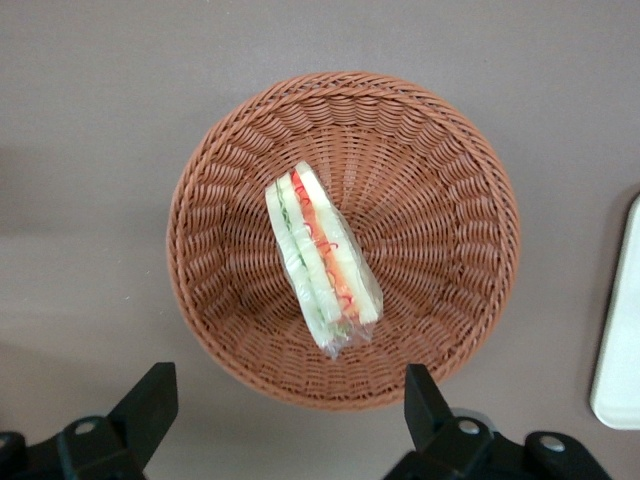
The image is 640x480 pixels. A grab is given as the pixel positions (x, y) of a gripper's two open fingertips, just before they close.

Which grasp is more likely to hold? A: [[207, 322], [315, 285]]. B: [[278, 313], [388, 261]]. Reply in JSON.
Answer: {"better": "B", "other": "finger_hits_object"}

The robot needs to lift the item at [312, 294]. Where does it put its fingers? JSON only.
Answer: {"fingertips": [[282, 297], [371, 252]]}

